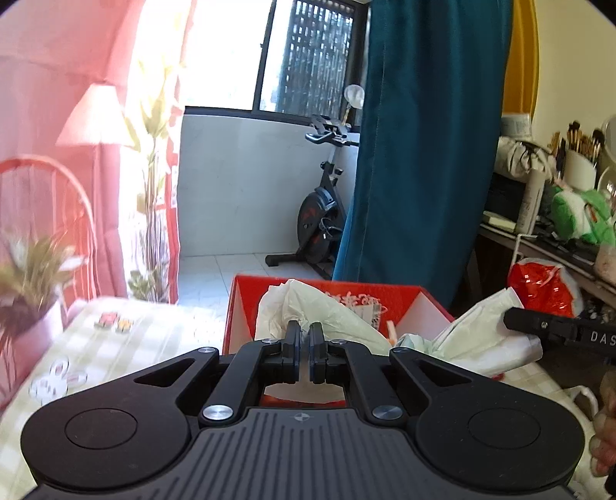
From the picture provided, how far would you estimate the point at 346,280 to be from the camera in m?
0.574

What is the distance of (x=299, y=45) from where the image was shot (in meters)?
1.771

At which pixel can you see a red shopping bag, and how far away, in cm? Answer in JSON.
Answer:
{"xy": [539, 285], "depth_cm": 37.7}

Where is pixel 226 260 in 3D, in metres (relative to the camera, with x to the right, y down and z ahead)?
(-0.533, 0.001, 1.954)

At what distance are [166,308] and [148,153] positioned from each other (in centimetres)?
44.0

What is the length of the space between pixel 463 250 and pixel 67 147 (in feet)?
2.528

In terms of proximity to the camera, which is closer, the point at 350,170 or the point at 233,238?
the point at 350,170

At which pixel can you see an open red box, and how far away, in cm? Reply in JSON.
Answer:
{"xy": [246, 308], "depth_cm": 41.7}

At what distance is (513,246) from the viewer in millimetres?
501

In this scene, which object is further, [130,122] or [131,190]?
[131,190]

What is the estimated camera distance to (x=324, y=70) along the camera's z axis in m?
1.924

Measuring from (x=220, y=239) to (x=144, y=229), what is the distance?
50.62 inches

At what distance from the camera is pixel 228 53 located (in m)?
1.594

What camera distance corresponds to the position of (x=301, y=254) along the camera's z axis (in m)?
1.984

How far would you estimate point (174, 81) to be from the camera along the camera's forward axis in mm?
693

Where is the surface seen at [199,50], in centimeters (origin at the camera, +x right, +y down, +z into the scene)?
(-71.7, -145.7, 151.2)

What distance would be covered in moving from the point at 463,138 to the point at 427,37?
20.4cm

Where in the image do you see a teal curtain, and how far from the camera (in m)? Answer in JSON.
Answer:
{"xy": [416, 154], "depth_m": 0.458}

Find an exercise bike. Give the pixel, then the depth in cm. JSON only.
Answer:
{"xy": [320, 215], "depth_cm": 171.6}

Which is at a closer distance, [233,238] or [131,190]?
[131,190]

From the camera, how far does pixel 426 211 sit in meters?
0.496

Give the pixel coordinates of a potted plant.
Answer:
(35, 277)

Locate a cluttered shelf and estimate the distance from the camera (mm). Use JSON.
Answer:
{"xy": [538, 242], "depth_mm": 467}
